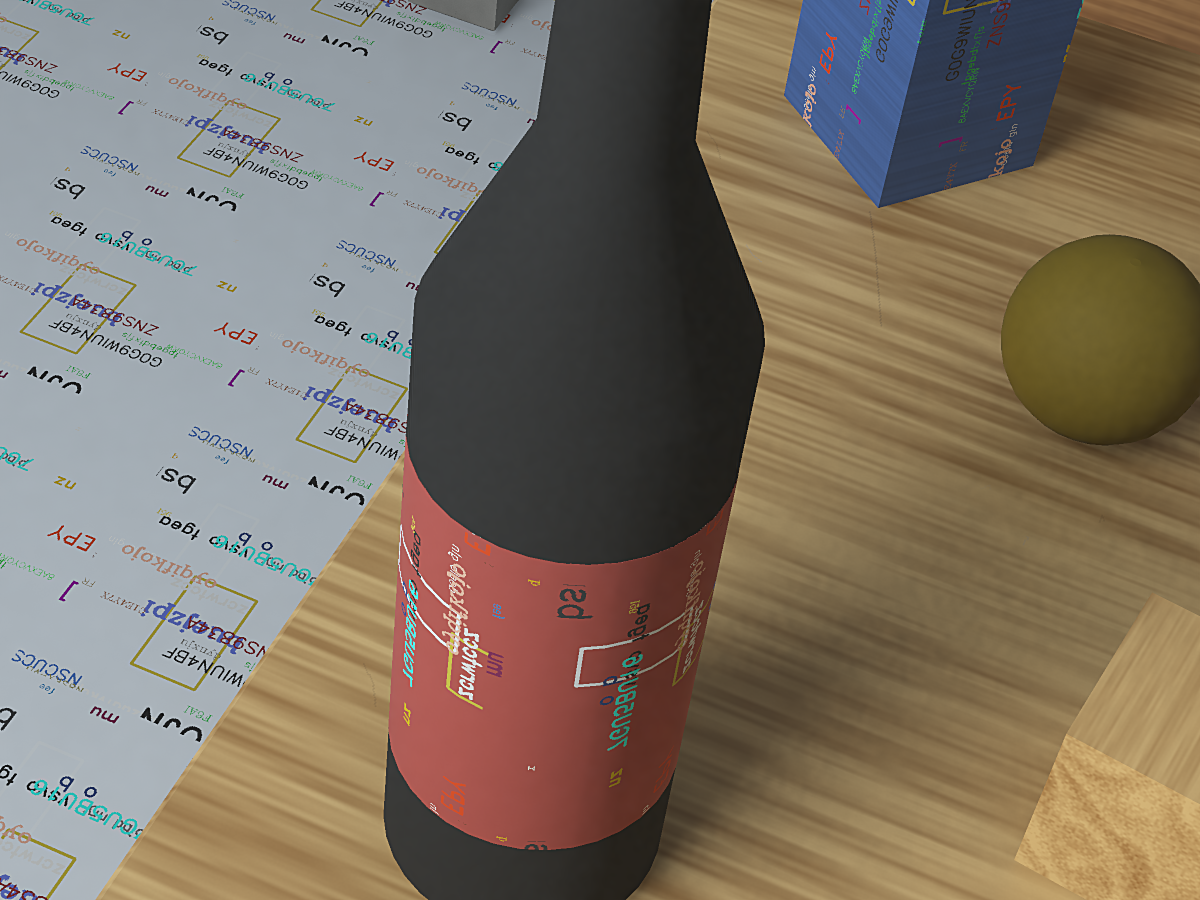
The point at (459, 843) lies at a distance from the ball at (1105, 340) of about 0.261 m.
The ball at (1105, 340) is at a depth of 0.711 m.
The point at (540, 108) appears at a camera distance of 0.458 m.
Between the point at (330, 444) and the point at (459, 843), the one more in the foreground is the point at (459, 843).
